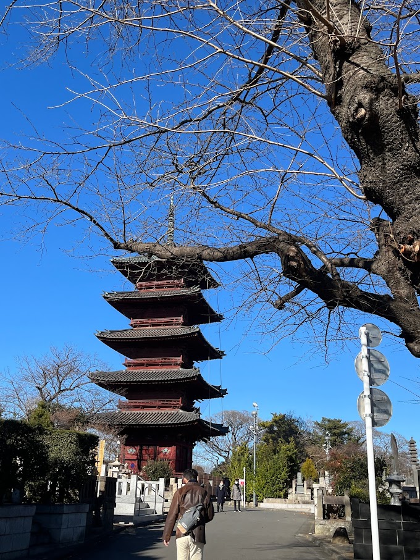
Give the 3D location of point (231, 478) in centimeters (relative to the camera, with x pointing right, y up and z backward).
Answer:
(171, -1598, -4138)

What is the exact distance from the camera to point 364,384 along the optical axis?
565cm

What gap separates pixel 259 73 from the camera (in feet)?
18.9

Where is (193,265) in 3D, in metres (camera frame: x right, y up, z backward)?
(-0.20, 0.18, -6.44)

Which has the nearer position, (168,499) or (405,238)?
(405,238)

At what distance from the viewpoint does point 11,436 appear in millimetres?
8508

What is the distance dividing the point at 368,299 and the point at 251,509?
2850cm

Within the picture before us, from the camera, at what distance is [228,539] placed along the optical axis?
12336 millimetres

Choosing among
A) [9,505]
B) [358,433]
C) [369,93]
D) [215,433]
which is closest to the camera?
[369,93]

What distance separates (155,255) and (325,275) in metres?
2.17

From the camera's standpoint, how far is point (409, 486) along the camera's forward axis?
2423 cm

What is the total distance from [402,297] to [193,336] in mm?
27665

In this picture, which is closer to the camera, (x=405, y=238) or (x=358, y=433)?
(x=405, y=238)

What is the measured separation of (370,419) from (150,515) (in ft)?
53.6

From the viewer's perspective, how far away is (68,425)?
80.3ft

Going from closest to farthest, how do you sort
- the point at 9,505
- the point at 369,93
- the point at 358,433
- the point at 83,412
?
the point at 369,93
the point at 9,505
the point at 83,412
the point at 358,433

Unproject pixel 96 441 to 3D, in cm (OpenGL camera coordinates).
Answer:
(-262, -374, -1191)

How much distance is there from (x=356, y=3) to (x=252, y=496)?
37436 mm

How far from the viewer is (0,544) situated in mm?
7508

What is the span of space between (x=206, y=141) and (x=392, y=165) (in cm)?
239

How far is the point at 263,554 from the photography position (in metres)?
10.0

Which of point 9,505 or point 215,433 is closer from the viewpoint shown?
point 9,505

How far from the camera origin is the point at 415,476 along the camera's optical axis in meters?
21.2
